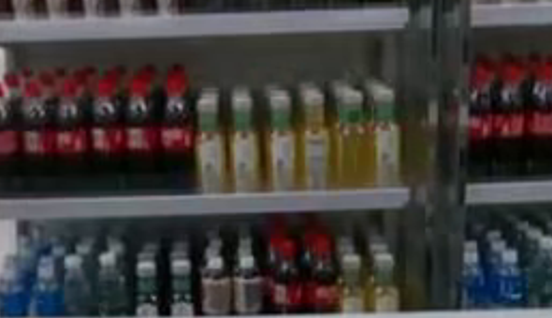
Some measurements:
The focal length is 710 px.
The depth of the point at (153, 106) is 1.443 m.
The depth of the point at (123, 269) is 1.494 m.
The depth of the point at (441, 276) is 1.415 m.
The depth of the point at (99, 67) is 1.696 m.
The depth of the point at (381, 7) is 1.456 m.
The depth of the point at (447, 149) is 1.368 m.
